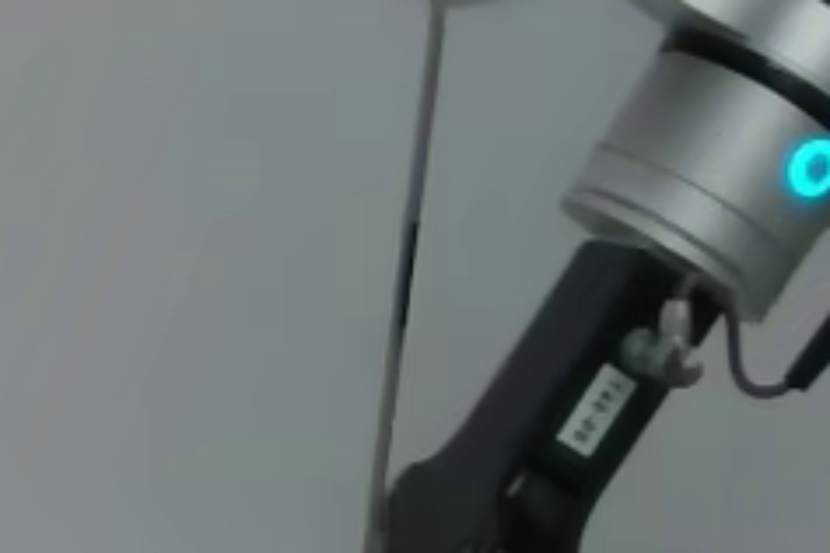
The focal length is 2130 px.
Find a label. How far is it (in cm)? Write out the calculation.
Location: (611, 393)
Edge pixels: (572, 450), (622, 374)
Apparent span = sqrt((622 - 572)**2 + (450 - 374)**2) = 91 px
Physical span ~ 2.2 cm
Distance = focal length * physical span / apparent span = 2130 * 2.2 / 91 = 51.5 cm
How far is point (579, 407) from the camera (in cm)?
52.3
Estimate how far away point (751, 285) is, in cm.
52.0
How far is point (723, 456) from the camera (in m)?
0.814
